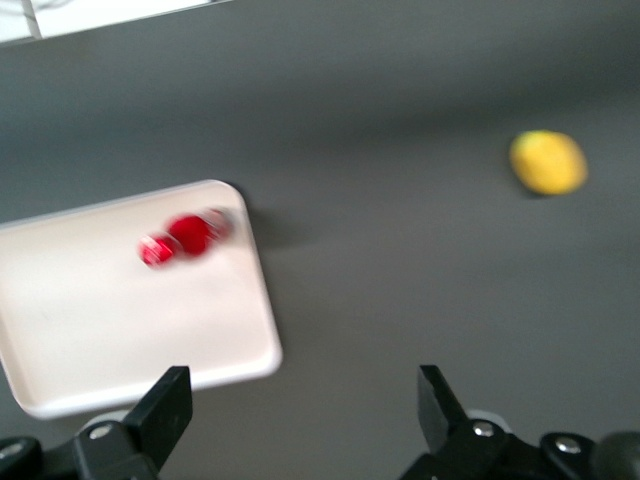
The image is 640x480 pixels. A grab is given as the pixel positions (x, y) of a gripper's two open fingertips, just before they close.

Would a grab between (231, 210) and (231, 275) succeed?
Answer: No

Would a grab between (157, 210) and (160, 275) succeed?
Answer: Yes

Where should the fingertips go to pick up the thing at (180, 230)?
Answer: [[176, 211], [184, 269]]

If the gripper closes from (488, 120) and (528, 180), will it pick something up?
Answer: No

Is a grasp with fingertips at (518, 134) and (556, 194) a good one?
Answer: Yes

